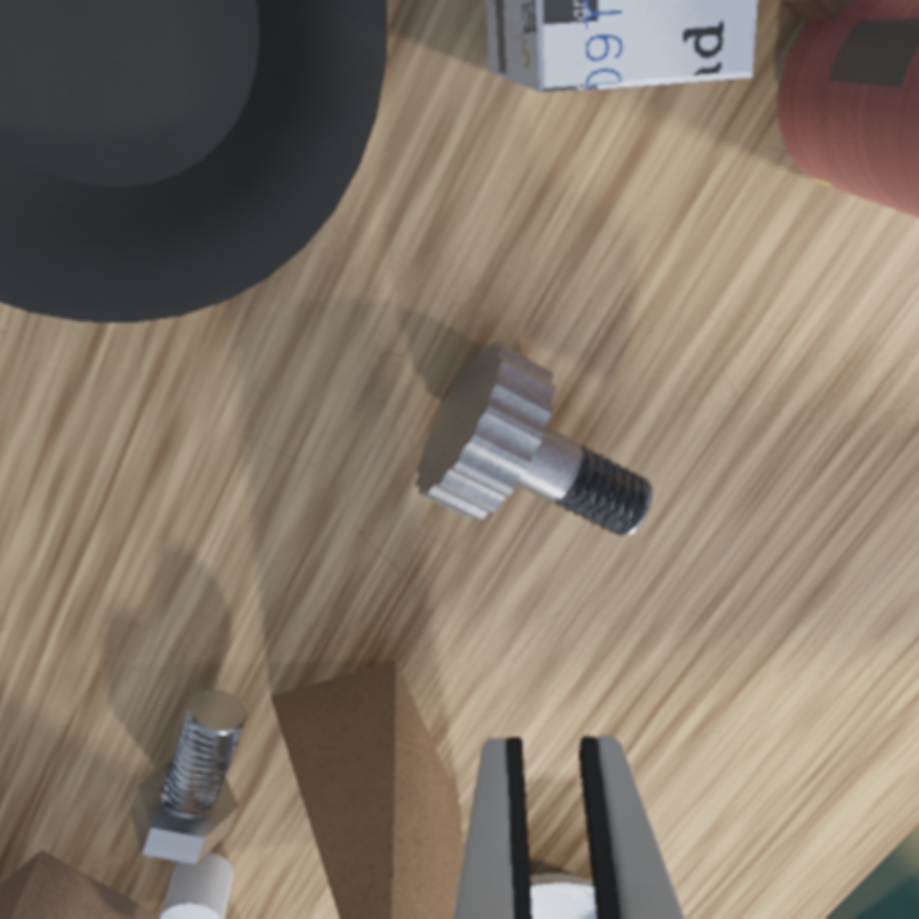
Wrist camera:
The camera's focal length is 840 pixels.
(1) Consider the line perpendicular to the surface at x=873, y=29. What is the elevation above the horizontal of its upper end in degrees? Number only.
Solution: 0
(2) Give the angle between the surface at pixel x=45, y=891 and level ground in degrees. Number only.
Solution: 90
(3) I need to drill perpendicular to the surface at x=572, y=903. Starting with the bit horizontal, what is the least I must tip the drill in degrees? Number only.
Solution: 90
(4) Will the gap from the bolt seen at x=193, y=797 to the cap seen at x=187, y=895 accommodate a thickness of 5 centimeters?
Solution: No
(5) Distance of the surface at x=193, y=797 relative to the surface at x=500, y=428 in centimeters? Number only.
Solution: 18
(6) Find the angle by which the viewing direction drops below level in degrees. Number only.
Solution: 63
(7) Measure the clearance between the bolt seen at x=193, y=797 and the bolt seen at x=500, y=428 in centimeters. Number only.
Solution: 11
